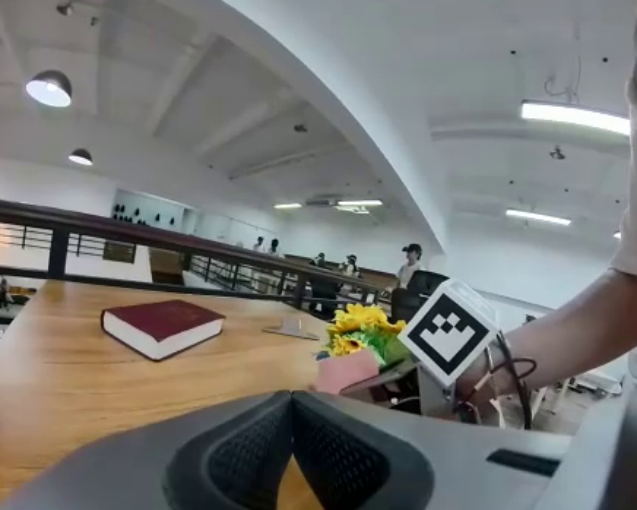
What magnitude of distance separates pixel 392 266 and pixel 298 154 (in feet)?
10.78

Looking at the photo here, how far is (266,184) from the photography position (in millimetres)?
5828

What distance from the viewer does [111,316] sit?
0.28 m

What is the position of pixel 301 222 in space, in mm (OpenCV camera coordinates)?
(-440, -865, 5898)

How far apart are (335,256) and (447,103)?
13.374ft

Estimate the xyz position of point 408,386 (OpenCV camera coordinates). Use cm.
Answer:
(9.0, 12.4, 18.5)

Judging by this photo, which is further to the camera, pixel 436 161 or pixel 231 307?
pixel 436 161

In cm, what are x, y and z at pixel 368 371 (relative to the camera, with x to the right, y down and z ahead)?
(6.6, 14.5, 25.2)

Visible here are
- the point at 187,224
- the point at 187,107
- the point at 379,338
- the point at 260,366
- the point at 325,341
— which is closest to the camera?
the point at 379,338

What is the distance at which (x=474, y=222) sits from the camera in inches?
180.62

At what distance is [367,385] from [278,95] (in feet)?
12.33

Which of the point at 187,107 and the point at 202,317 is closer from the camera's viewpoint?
the point at 202,317

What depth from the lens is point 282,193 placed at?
19.298 ft

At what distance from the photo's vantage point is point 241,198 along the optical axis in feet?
18.63

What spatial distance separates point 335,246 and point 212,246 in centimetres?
504.1

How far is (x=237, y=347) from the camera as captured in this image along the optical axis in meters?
0.42

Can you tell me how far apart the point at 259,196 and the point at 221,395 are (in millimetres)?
5995

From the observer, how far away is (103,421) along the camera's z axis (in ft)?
0.40

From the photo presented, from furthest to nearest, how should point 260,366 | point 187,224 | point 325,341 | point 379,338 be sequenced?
point 187,224 > point 325,341 > point 260,366 > point 379,338

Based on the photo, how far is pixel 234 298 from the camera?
89.2 centimetres

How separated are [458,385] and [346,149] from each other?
416.6cm

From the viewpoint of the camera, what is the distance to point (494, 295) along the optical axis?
408.8 cm

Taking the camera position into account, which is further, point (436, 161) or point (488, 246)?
point (488, 246)
